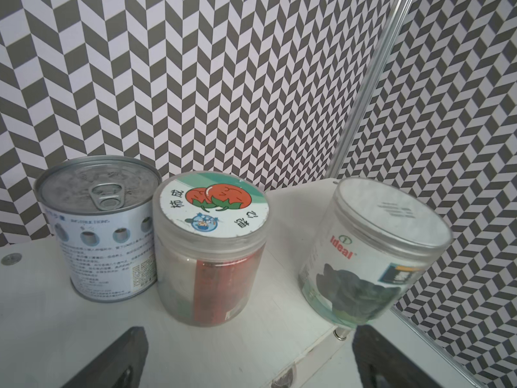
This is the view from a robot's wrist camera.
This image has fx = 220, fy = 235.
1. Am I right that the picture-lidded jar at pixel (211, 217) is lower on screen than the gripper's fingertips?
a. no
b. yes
a. no
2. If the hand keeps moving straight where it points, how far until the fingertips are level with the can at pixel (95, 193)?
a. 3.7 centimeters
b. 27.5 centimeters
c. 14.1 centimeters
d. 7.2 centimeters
d. 7.2 centimeters
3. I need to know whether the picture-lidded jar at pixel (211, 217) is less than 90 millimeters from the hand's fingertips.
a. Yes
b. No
a. Yes
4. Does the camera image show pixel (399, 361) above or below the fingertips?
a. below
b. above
a. below
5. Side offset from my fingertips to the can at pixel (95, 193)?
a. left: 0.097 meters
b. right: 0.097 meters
a. left: 0.097 meters
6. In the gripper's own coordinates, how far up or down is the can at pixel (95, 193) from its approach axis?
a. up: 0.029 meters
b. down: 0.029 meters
a. up: 0.029 meters
